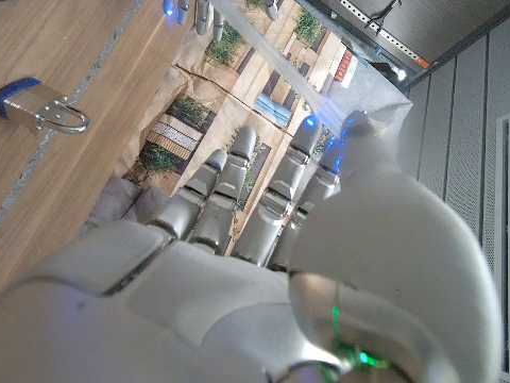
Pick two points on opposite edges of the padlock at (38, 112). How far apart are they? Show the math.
Actual size ≈ 5.0 cm
Edge pixels: (31, 128), (50, 88)
Size in pixels = √((50 - 31)² + (128 - 88)²) = 44 px
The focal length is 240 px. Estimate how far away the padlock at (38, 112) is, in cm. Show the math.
Depth = focal length × actual size / size in pixels = 240 × 5.0 / 44 = 27.3 cm
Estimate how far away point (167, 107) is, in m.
0.668
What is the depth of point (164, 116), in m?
0.658
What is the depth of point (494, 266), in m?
1.094
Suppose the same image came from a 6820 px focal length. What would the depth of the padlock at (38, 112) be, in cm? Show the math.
Depth = focal length × actual size / size in pixels = 6820 × 5.0 / 44 = 775.0 cm
